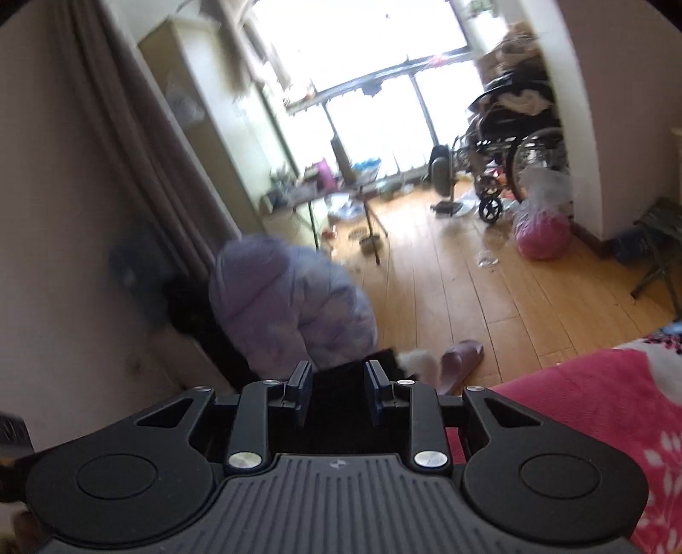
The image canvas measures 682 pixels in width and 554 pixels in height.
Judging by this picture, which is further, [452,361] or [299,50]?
[299,50]

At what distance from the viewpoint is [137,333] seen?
1036 mm

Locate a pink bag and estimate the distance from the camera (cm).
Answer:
[539,234], 106.5 cm

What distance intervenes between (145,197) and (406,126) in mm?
2112

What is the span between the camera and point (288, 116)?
229.8 centimetres

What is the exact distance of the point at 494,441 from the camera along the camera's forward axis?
0.189 feet

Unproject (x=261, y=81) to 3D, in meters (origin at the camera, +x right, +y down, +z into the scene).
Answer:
(-0.634, -1.674, 2.050)

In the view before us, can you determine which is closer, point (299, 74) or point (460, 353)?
point (460, 353)

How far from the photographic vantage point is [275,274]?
2.561 ft

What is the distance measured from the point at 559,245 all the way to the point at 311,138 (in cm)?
207.7

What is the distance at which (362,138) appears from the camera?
7.859ft

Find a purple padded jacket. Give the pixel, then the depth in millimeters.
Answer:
[290,307], 775 millimeters

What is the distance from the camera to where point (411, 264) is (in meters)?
1.480

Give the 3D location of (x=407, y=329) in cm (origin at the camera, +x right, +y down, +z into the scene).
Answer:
(23.9, 13.5, 113.0)

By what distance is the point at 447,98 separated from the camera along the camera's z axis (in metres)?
2.086

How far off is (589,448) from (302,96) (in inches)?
107.86

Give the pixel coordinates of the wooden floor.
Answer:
(469, 289)

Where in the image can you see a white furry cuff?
[420, 360]

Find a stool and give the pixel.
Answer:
(661, 238)

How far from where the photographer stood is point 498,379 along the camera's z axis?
78.1cm

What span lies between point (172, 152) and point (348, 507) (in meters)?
1.157

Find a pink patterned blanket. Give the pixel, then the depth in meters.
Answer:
(597, 417), 0.173 meters

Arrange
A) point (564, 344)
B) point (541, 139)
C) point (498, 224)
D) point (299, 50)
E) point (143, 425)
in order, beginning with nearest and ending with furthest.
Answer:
point (143, 425)
point (564, 344)
point (541, 139)
point (498, 224)
point (299, 50)
